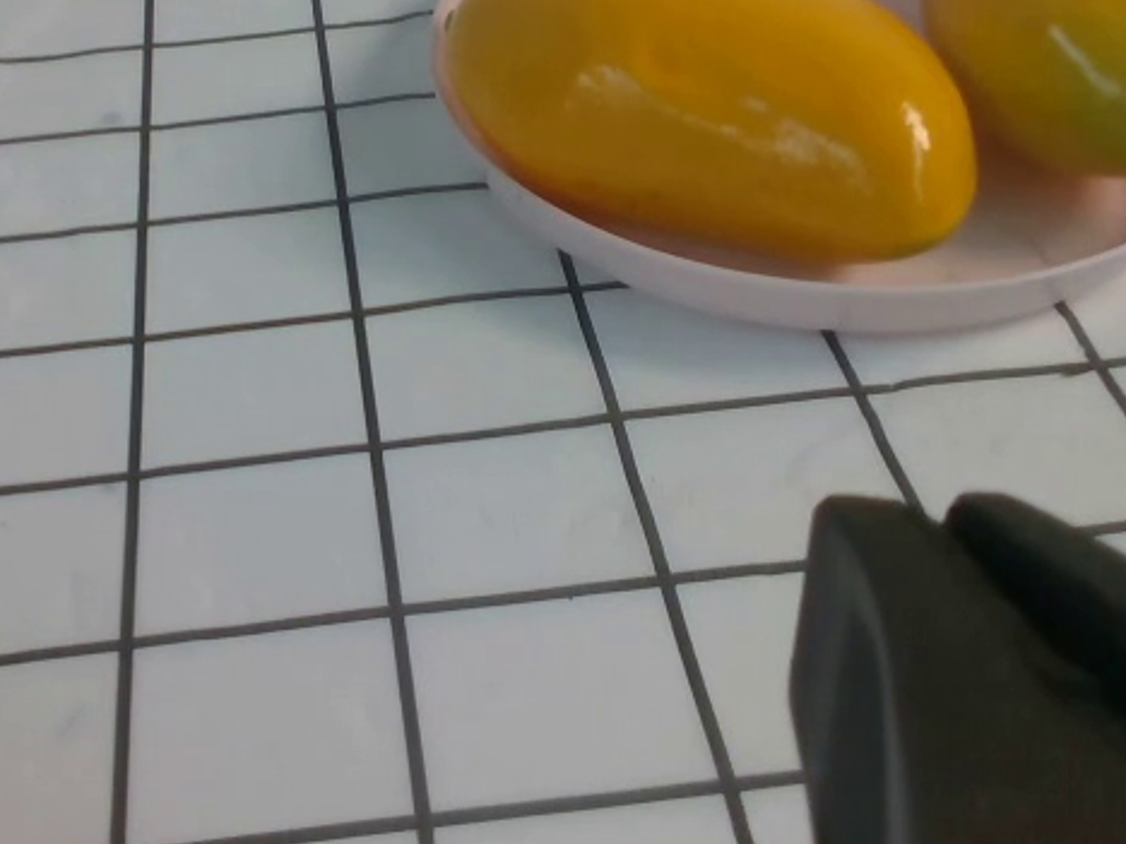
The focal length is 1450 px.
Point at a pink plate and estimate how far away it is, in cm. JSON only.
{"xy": [1040, 236], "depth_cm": 31.2}
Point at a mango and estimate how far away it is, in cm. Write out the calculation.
Pixel: (667, 80)
Edge pixels: (445, 36), (973, 142)
Span in pixels = √((973 − 445)² + (142 − 36)²) = 539 px
Real span ≈ 11.4 cm
Distance = focal length × real span ÷ span in pixels = 1450 × 11.4 ÷ 539 = 30.7 cm
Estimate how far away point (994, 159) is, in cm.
32.8
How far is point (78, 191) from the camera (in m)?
0.36
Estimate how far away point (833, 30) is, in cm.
29.0
